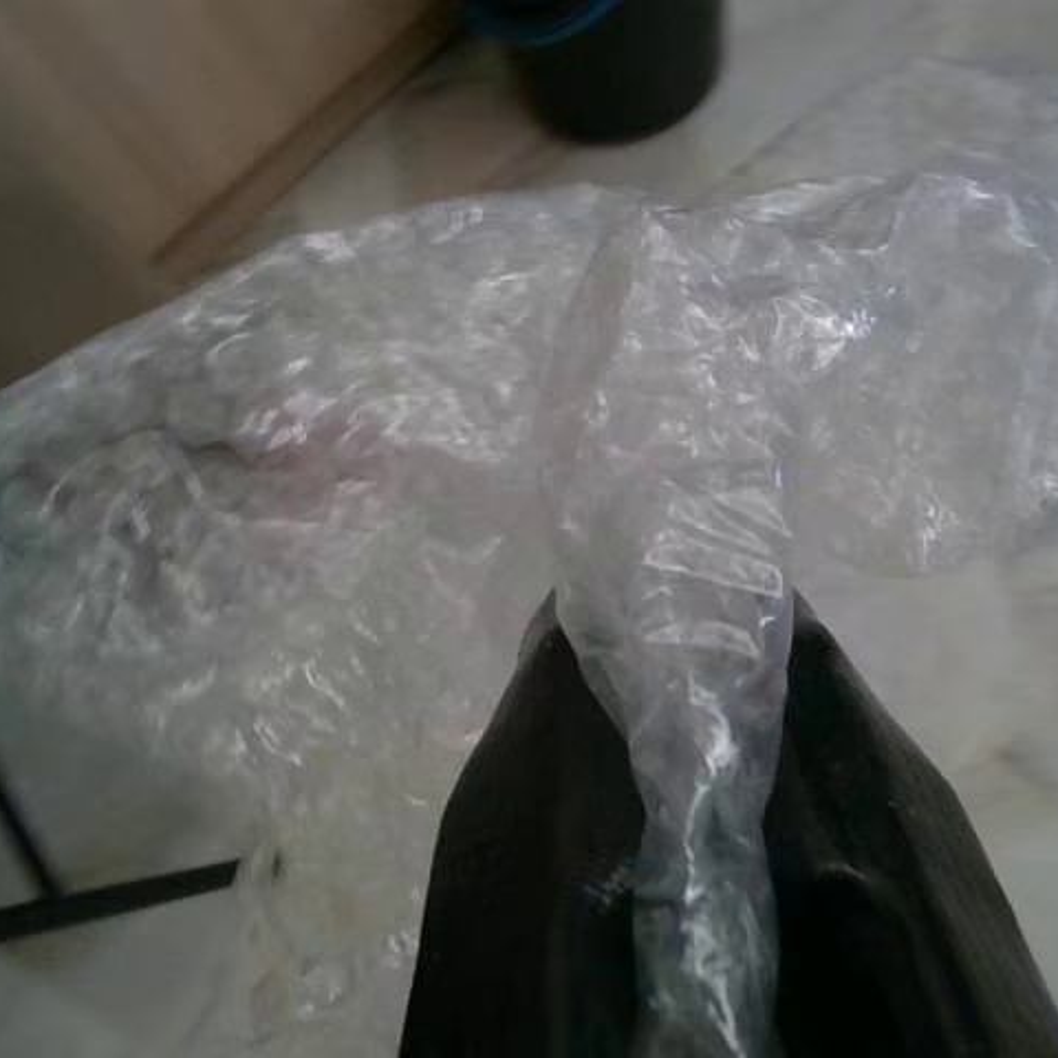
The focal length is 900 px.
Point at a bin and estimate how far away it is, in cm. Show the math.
Position in the image: (624, 56)
Edge pixels: (512, 72), (719, 72)
Size in the image = 719 - 512 = 207 px
Physical size: about 21.2 cm
Depth = focal length * physical size / size in the image = 900 * 21.2 / 207 = 92.2 cm
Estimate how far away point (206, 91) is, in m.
0.88
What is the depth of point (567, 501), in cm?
7.1
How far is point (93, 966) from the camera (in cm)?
82.6
